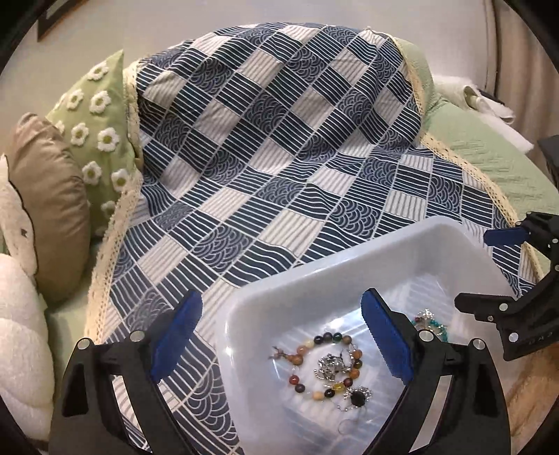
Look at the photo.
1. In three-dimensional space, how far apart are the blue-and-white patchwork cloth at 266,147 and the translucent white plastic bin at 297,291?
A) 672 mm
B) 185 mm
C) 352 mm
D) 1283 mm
C
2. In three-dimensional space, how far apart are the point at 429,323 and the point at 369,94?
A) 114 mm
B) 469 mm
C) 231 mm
B
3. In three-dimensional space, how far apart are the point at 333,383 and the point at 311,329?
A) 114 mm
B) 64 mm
B
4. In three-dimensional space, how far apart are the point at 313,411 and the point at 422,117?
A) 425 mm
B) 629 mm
B
